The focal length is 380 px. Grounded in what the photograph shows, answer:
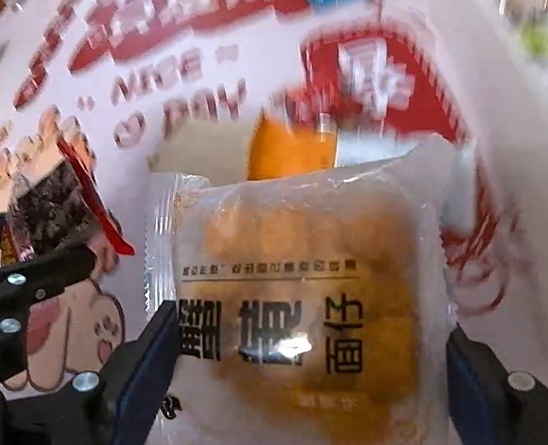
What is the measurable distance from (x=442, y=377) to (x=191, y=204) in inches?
3.57

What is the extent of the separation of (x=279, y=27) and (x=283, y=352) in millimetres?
280

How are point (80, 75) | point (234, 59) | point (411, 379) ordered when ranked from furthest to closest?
1. point (80, 75)
2. point (234, 59)
3. point (411, 379)

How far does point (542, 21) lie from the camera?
20.0 cm

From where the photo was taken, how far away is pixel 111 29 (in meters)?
0.362

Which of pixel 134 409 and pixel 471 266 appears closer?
pixel 134 409

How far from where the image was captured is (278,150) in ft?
0.638

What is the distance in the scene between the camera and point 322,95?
0.211m

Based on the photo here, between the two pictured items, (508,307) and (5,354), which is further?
(508,307)

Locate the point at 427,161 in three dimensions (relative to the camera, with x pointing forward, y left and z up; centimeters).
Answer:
(10.5, -4.6, 1.8)

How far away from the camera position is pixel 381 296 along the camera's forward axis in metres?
0.090

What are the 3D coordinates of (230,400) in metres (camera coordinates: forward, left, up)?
(0.099, 0.013, -0.051)

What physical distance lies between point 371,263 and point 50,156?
320 millimetres

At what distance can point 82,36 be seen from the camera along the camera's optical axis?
14.85 inches

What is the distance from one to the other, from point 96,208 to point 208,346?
85 mm

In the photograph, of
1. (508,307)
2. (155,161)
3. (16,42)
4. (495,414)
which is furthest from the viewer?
(16,42)

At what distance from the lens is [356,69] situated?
0.253m

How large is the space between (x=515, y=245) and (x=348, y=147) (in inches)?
4.38

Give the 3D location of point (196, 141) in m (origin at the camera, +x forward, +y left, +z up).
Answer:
(0.243, 0.052, 0.054)

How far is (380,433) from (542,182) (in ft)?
0.579

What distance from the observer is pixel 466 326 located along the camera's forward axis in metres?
0.173

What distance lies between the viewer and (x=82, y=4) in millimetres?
424

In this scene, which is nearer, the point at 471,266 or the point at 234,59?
the point at 471,266
